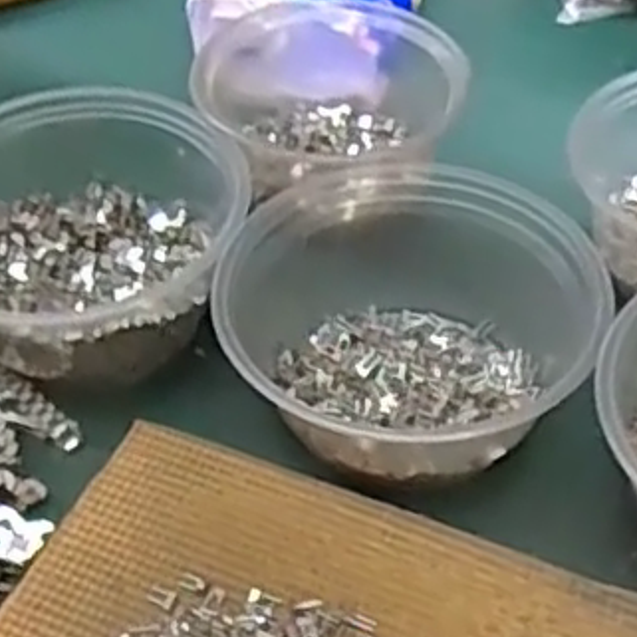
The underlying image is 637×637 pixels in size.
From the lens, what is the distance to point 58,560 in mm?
397

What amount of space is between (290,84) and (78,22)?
0.178 metres

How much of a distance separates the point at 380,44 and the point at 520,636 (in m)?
0.300

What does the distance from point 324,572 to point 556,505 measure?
0.288 ft

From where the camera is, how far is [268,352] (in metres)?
0.448

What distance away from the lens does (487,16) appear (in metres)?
0.748

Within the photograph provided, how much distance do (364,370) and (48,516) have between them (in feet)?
0.423

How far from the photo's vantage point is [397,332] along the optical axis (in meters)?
0.468

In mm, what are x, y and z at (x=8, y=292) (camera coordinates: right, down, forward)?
(-125, -10, 474)

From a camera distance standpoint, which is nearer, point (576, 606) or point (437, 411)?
point (576, 606)

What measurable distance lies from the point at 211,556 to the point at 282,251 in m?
0.122

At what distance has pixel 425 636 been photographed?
1.220ft

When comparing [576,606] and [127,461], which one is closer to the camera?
[576,606]

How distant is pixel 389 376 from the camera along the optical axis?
1.441 ft

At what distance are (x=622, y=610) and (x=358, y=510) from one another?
9.5cm

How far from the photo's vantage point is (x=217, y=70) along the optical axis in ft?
1.731

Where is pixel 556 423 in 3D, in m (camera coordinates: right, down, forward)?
(0.085, 0.038, 0.417)

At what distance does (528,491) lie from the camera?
41.4 cm

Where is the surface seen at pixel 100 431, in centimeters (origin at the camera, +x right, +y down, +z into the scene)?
(-8.6, 4.5, 45.6)

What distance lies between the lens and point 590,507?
409 mm
